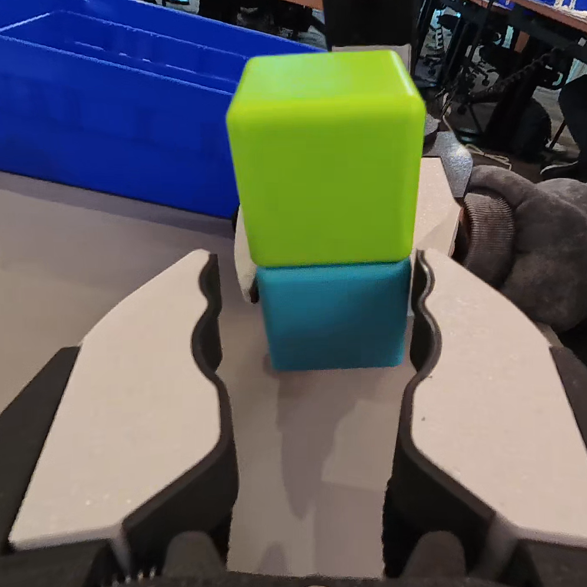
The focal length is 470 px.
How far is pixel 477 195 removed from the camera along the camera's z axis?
0.348m

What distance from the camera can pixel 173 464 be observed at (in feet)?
0.230

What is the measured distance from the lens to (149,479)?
2.70 inches

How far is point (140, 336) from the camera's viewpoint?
0.095 m

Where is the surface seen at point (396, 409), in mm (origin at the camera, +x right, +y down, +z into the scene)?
(61, 67, 272)

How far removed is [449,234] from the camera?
17.1 centimetres

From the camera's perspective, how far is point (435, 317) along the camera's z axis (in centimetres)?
9.7

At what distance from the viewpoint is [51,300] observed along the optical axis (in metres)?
0.286

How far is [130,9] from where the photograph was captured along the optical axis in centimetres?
47.4

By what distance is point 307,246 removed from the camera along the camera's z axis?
122 millimetres
